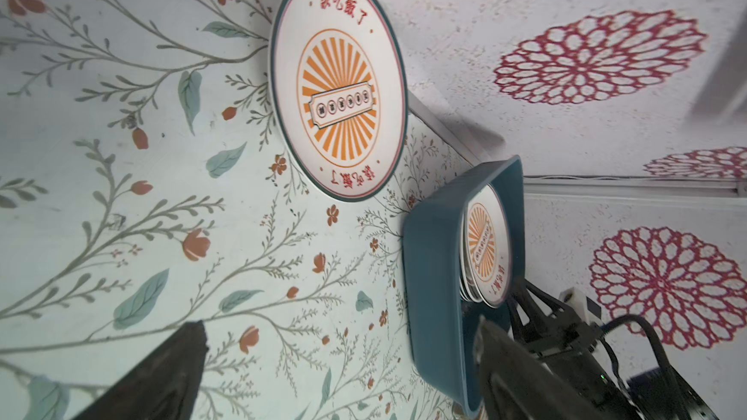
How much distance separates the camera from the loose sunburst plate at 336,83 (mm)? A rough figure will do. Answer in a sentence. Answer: Along the camera's viewing axis, the loose sunburst plate at 336,83 is 251 millimeters out.
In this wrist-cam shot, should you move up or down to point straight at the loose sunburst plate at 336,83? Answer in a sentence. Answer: In the wrist camera frame, the gripper points at the loose sunburst plate at 336,83 by going up.
